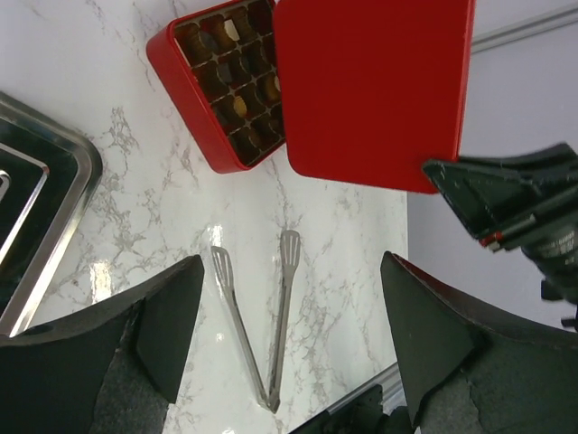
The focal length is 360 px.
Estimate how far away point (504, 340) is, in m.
0.062
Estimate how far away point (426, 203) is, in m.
0.882
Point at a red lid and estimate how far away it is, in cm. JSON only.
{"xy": [374, 70], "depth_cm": 31.3}
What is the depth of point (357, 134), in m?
0.352
